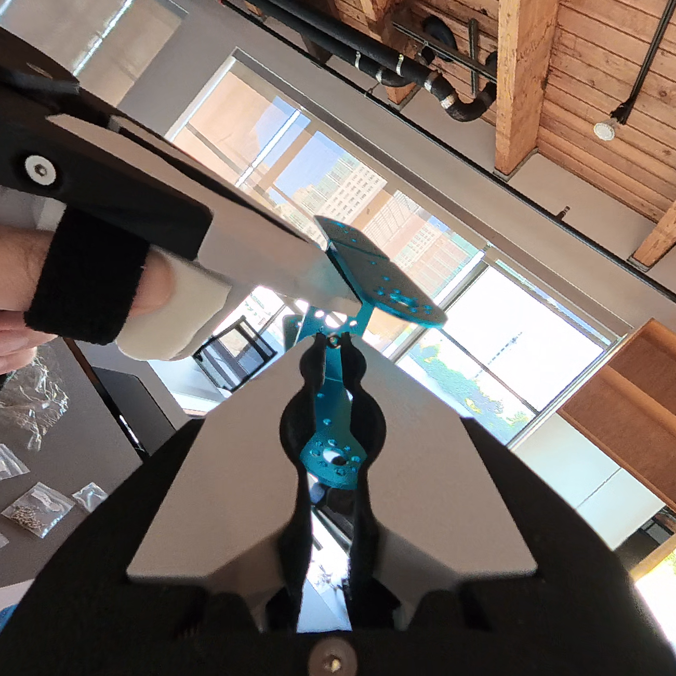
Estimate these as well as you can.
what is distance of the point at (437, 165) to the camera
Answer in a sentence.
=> The estimated depth of the point at (437, 165) from the camera is 3.73 m.
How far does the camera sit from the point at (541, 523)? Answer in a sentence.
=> The camera's distance to the point at (541, 523) comes out to 0.07 m.
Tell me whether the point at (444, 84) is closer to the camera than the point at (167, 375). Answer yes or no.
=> No.
